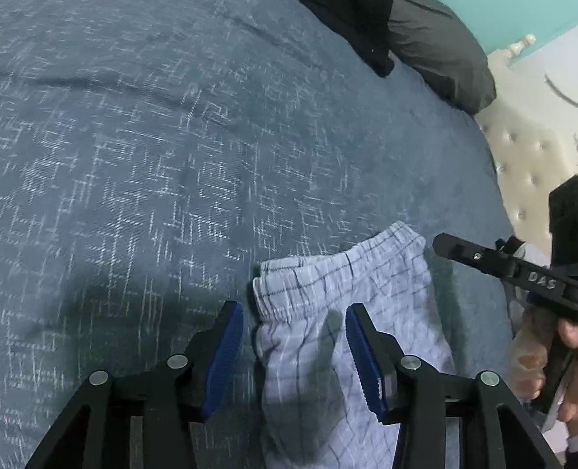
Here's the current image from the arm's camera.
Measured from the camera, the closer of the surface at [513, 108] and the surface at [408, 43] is the surface at [408, 43].
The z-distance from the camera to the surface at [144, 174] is 0.132 m.
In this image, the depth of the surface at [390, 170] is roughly 0.313 m.
